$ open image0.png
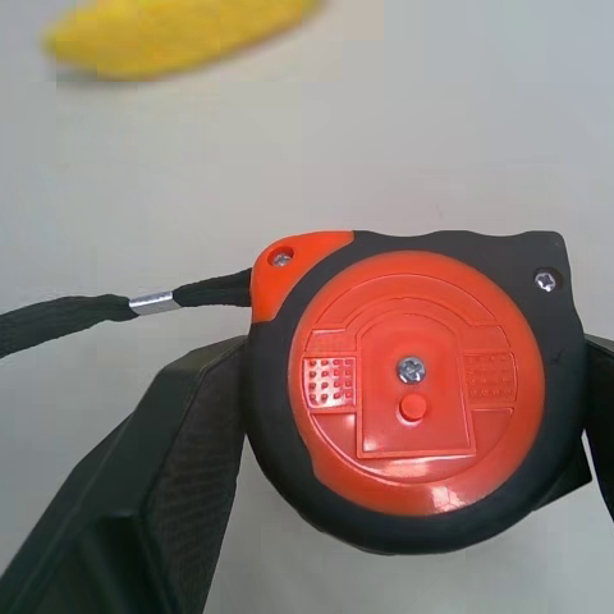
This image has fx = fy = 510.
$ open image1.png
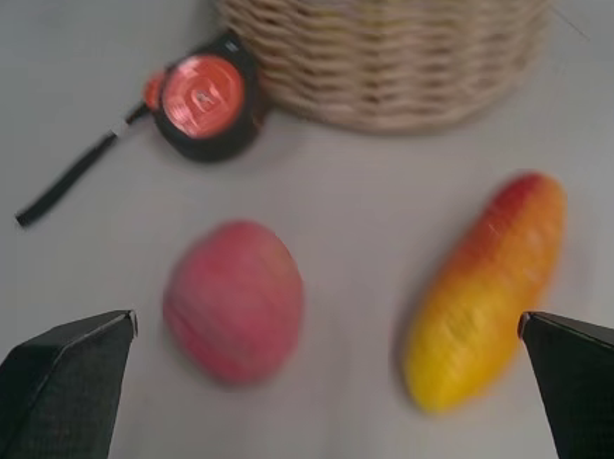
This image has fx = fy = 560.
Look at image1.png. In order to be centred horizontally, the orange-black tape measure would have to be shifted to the right.
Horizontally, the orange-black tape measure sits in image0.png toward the right.
